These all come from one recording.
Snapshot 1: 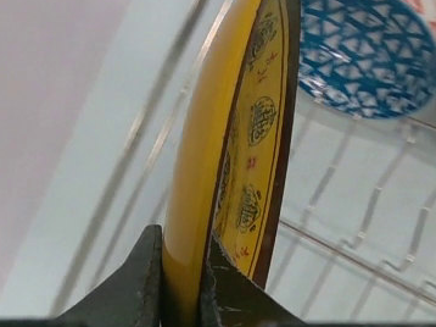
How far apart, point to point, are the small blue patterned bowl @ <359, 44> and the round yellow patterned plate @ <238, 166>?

13.7 cm

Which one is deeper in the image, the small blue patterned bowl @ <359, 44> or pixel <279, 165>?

the small blue patterned bowl @ <359, 44>

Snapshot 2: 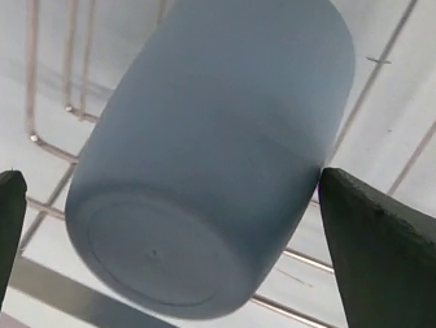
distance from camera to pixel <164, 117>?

12.0 cm

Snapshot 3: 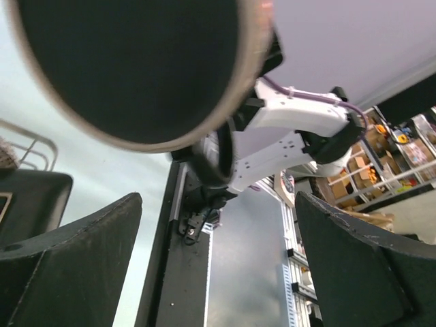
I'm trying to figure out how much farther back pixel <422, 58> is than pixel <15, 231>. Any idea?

42.8 cm

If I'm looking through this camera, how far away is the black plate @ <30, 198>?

28.0 cm

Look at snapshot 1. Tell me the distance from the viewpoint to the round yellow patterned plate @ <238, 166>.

19.0 cm

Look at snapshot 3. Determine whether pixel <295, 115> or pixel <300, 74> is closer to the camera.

pixel <295, 115>

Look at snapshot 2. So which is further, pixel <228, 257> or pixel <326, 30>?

pixel <326, 30>

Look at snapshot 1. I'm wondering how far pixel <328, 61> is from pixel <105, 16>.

22.9 cm

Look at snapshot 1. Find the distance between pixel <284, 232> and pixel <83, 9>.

25.8 cm

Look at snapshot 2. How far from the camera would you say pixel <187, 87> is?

12.6 cm

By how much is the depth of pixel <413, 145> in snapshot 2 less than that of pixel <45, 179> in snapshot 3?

5.9 cm

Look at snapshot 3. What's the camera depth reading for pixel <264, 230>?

92.8 cm

